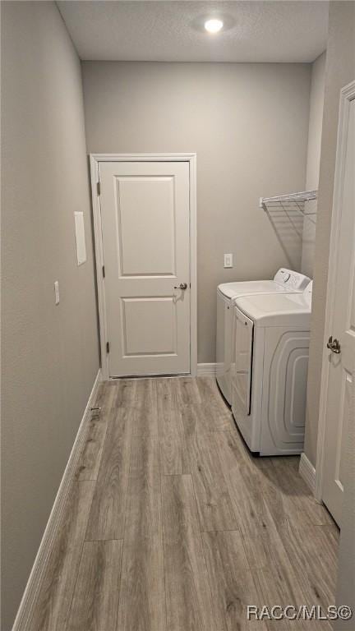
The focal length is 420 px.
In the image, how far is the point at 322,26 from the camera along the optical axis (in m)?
2.73

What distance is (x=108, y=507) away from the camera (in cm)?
217

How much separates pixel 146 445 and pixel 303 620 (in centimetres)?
140

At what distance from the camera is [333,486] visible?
2002mm

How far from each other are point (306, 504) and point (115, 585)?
103 cm

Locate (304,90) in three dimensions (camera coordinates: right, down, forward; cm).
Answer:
(105, -186, 349)

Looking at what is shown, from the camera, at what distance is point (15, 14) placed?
5.25 ft

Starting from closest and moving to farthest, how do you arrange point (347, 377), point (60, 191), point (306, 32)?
1. point (347, 377)
2. point (60, 191)
3. point (306, 32)

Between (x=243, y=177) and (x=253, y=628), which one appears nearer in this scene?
(x=253, y=628)

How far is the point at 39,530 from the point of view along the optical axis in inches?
68.9

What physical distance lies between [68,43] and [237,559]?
3.17m

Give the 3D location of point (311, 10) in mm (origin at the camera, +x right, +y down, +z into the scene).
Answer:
(793, -1814, 2506)

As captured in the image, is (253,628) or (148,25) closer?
(253,628)

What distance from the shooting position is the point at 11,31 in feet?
5.07

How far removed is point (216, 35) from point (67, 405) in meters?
2.60

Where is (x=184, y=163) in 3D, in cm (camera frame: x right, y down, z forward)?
(6, -128, 355)

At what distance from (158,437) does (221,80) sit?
9.31 feet

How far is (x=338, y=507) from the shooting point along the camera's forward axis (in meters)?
1.95

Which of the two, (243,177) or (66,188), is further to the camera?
(243,177)

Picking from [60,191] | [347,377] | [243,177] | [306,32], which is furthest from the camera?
[243,177]

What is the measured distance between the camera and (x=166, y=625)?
153 cm

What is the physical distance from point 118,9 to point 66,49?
17.6 inches

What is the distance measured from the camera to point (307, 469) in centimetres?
232
